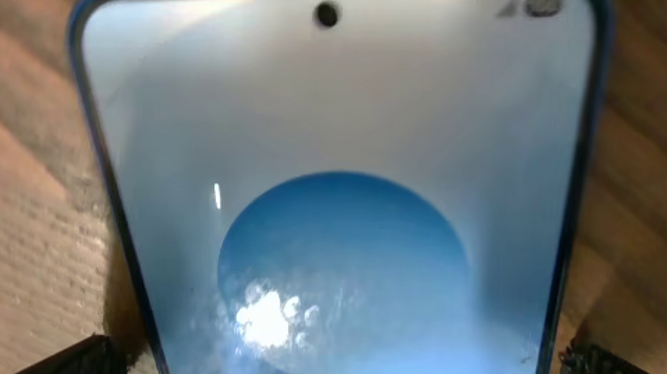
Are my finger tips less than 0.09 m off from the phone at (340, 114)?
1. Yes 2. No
1. Yes
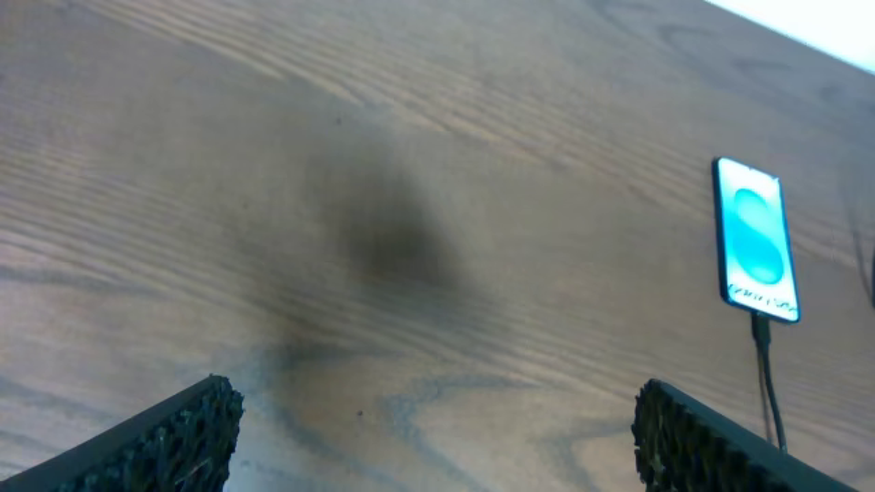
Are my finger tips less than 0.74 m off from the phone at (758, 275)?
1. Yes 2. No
1. Yes
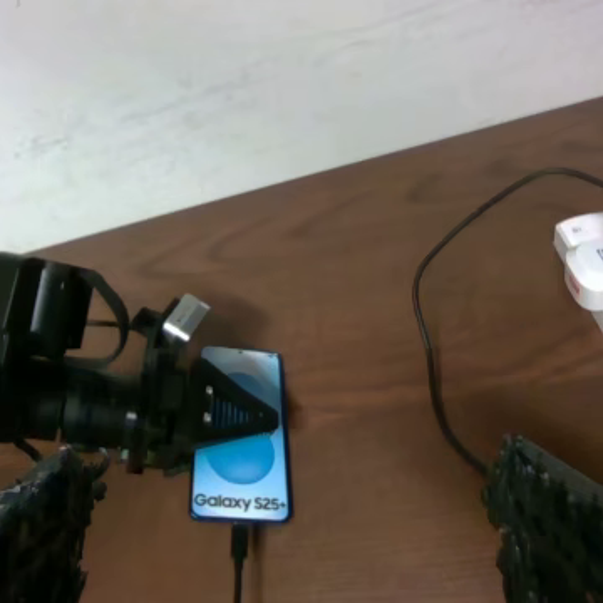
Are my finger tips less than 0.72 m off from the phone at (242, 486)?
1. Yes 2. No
1. Yes
